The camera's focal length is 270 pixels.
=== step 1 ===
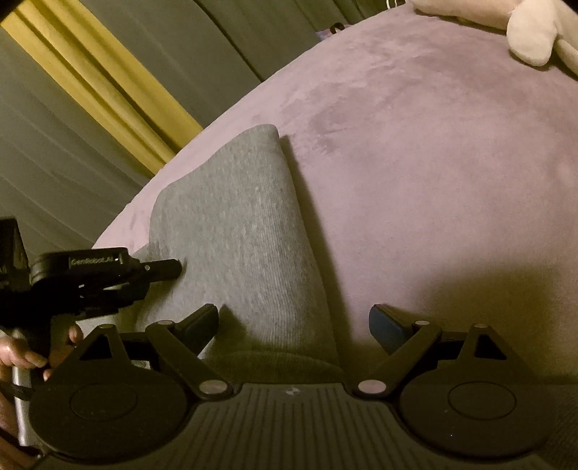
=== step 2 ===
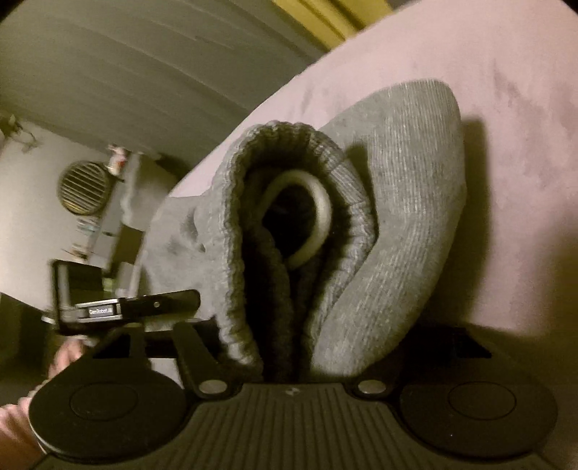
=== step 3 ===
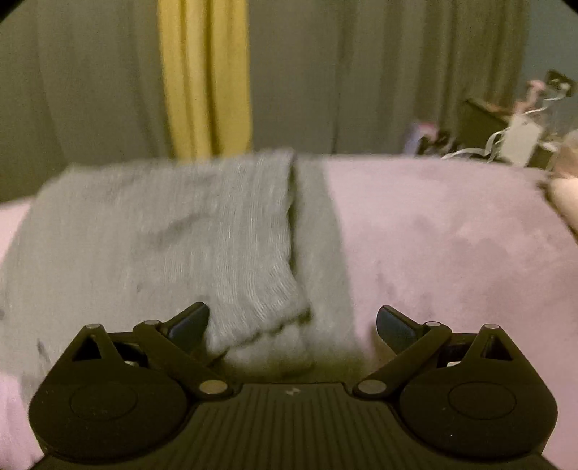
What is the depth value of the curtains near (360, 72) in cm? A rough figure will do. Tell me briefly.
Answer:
Depth: 84 centimeters.
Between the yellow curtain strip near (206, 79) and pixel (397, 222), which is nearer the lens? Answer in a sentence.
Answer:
Pretty sure it's pixel (397, 222).
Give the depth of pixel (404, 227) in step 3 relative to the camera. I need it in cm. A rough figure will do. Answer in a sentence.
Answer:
The camera is 30 centimeters from pixel (404, 227) in step 3.
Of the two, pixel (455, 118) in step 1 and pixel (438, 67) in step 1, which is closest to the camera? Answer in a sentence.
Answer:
The closer one is pixel (455, 118) in step 1.
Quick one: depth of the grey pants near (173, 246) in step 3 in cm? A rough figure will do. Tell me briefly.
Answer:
Depth: 18 centimeters.
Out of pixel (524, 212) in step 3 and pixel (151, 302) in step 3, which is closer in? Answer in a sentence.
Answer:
Pixel (151, 302) in step 3 is closer.
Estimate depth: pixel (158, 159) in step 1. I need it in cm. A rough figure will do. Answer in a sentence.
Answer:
Its depth is about 108 centimeters.
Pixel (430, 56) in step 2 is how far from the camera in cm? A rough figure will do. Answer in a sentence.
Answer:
The camera is 17 centimeters from pixel (430, 56) in step 2.
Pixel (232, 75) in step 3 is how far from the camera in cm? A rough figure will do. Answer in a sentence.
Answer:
It's roughly 79 centimeters from the lens.
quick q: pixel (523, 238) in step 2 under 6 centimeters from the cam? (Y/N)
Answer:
N
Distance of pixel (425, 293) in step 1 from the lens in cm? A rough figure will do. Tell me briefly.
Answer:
15 centimeters from the camera.
